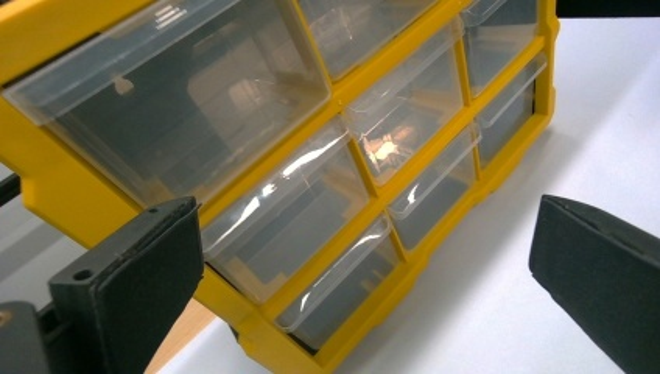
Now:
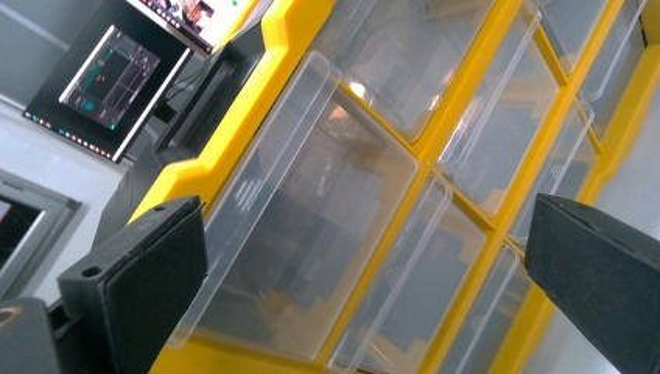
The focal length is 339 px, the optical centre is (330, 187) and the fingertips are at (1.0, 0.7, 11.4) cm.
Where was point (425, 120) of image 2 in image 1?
[349, 68]
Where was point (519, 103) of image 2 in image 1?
[430, 110]
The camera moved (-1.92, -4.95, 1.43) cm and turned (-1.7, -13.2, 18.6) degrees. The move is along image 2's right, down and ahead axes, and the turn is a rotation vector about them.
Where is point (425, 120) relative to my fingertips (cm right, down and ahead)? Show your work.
Same point in image 1: (349, 68)
Lens distortion: small
Corrected for the turn = (349, 68) rotated by (1.7, 13.2, -18.6) degrees = (386, 41)
Parallax in y = 41 - 120 = -79 px
Pixels from centre = 41 - 187 = -146 px
Depth = (focal length * move down - pixels from centre * move ahead) / parallax = (339 * (-4.95) - (-146) * 1.43) / (-79) = (-1678.05 - (-208.78)) / (-79) = -1469.27 / (-79) = 18.6 cm
Right of the camera = (x - centre x) * depth / focal length = (425 - 330) * 18.6 / 339 = 5.2 cm
Down from the camera = (y - centre y) * depth / focal length = (120 - 187) * 18.6 / 339 = -3.7 cm
From the fingertips = (right, down, depth) - fingertips = (5.2, -3.7, 18.6) - (1.0, 0.7, 11.4) = (4.2, -4.4, 7.2) cm
Between the fingers? no
